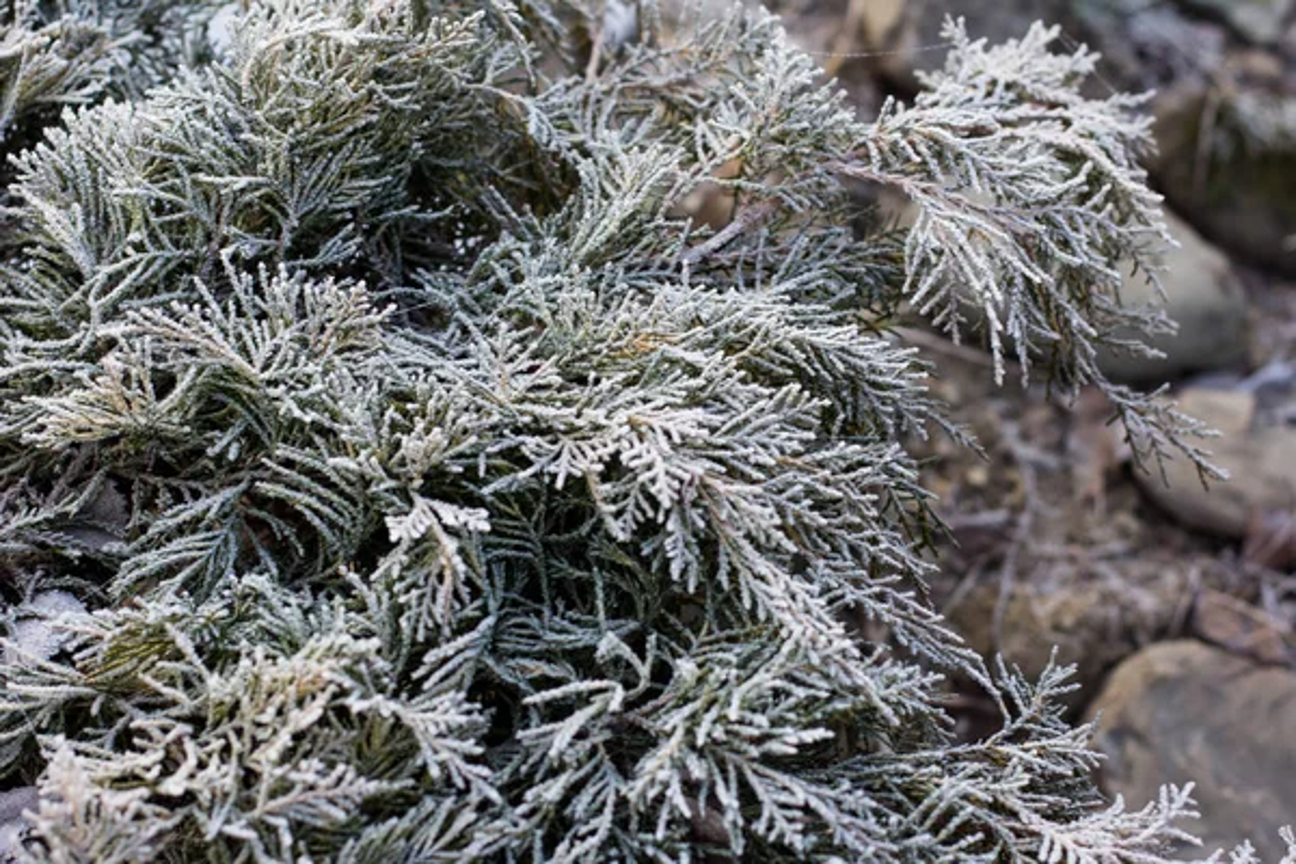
Query: Next: the stone located at (1068,623) or the surface at (253,711), which is closer to the camera?
Result: I'd say the surface at (253,711).
Query: Next: the surface at (1281,510) or the surface at (746,329), which is closer to the camera?
Result: I'd say the surface at (746,329).
Query: What depth would a depth sensor at the camera report for the surface at (370,532)?
Result: Estimated at 59.4 centimetres.
Query: Calculate the distance from the stone located at (1068,623) to the surface at (1281,510).
Result: Best guess: 16.7 centimetres.
Query: Estimate, in the real 3D scene, the distance from the surface at (746,329) to the surface at (253,711).
Result: ~21.6 centimetres
